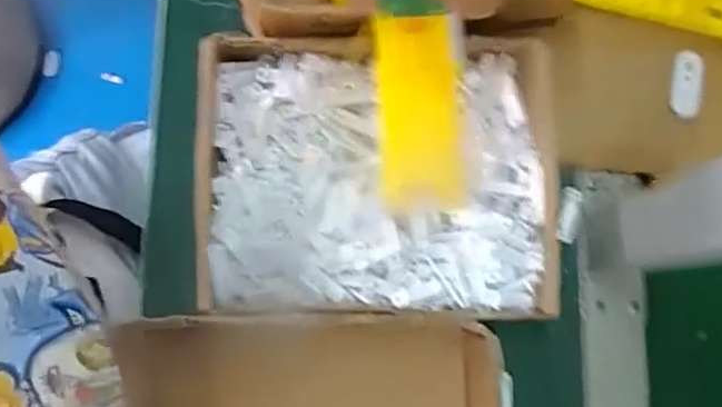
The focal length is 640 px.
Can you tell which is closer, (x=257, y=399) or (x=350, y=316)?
(x=350, y=316)

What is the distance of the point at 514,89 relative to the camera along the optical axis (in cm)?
40.0

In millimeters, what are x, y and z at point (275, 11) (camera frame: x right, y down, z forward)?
(-50, -113, 377)

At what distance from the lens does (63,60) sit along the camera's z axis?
1195 mm

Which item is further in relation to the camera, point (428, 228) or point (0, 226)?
point (428, 228)

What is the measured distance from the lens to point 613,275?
16.59 inches

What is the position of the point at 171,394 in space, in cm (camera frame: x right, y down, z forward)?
(-13.3, 13.4, 45.2)

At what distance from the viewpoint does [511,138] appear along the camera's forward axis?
39.4cm

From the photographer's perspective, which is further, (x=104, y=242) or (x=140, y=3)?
(x=140, y=3)

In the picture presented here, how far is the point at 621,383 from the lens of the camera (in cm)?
43.1

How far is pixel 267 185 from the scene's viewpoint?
0.396 m

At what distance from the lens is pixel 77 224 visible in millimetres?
511

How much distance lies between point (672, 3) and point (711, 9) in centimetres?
2.8

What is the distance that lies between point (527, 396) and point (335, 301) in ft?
0.601

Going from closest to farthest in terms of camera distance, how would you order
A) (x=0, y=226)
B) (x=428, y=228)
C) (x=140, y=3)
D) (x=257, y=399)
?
(x=0, y=226) < (x=428, y=228) < (x=257, y=399) < (x=140, y=3)

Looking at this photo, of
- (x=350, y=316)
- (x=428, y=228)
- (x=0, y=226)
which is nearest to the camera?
(x=0, y=226)

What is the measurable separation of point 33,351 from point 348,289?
0.563 ft

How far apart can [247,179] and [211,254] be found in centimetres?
4.9

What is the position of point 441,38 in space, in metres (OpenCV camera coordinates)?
(0.038, -0.079, 0.302)

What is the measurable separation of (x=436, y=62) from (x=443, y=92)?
0.017 m

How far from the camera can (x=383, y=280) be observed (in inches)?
15.30

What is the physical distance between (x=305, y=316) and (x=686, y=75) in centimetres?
31.3

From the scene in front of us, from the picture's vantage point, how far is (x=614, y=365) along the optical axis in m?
0.430
